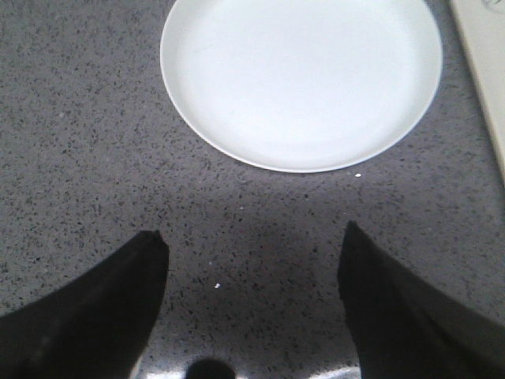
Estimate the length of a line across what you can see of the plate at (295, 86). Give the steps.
True span ≈ 17.2 cm
Edge pixels: (166, 86), (437, 86)
Apparent span = 437 - 166 = 271 px
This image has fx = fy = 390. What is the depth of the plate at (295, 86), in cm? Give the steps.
Depth = focal length · true span / apparent span = 390 · 17.2 / 271 = 24.8 cm
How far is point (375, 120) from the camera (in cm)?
25.7
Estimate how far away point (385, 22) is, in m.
0.28
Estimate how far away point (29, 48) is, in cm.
29.7
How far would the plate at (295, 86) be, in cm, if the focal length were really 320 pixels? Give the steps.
Depth = focal length · true span / apparent span = 320 · 17.2 / 271 = 20.3 cm
